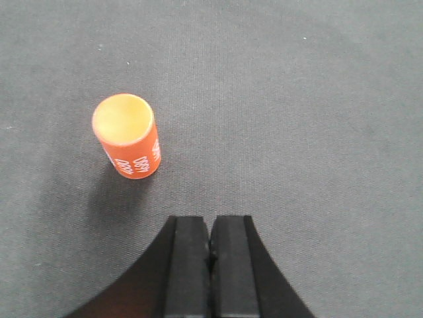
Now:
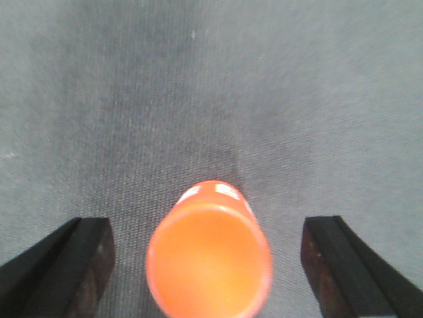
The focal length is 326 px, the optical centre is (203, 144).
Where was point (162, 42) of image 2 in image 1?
[114, 63]
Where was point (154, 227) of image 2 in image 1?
[104, 158]
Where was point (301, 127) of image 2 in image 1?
[190, 101]
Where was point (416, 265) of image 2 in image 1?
[259, 167]
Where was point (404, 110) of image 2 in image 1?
[243, 92]
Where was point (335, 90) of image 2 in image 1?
[207, 83]
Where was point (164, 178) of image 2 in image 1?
hidden
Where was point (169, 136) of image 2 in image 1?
hidden
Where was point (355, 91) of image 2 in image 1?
[218, 84]
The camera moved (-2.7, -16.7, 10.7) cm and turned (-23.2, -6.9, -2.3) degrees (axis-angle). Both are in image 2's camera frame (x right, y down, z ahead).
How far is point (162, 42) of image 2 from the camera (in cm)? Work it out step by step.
In image 1: (114, 63)
Lens distortion: small
With the camera's turn undone = (114, 63) rotated by (23.2, 6.9, 2.3) degrees = (148, -102)
Disparity in y = -102 − 42 = -144 px
Pixels from centre = -102 − 144 = -246 px
Depth = (focal length × move down − pixels from centre × move ahead) / disparity = (326 × (-16.7) − (-246) × 10.7) / (-144) = (-5444.2 − (-2632.2)) / (-144) = -2812 / (-144) = 19.5 cm
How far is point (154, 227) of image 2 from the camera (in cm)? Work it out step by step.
In image 1: (104, 158)
Lens distortion: small
With the camera's turn undone = (104, 158) rotated by (23.2, 6.9, 2.3) degrees = (143, 19)
Disparity in y = 19 − 227 = -208 px
Pixels from centre = 19 − 144 = -125 px
Depth = (focal length × move down − pixels from centre × move ahead) / disparity = (326 × (-16.7) − (-125) × 10.7) / (-208) = (-5444.2 − (-1337.5)) / (-208) = -4106.7 / (-208) = 19.7 cm
